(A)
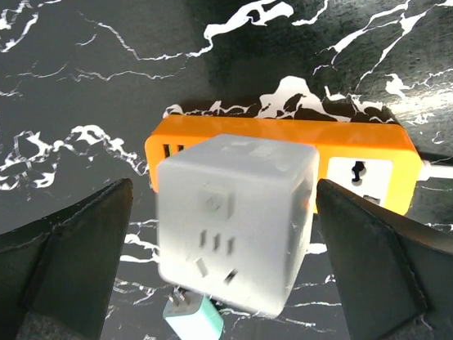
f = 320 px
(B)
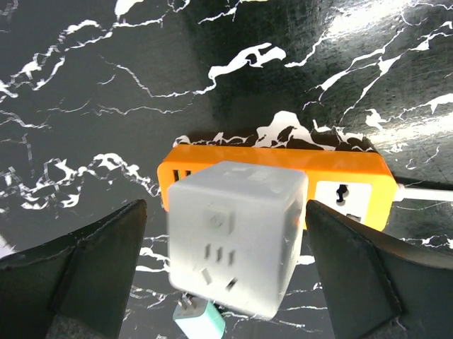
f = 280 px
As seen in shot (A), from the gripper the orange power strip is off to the right.
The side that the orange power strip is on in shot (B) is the right.
